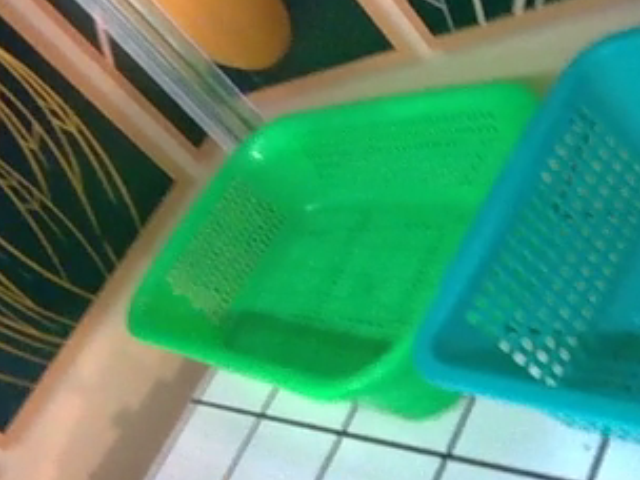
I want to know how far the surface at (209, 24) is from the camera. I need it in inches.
31.8 inches.
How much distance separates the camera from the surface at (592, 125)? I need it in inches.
21.6 inches.
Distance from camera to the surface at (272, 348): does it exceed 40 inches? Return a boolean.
False
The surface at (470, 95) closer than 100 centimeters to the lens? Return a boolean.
True
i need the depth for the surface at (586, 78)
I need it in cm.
54.6 centimeters.
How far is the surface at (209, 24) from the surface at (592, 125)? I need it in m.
0.406 meters.
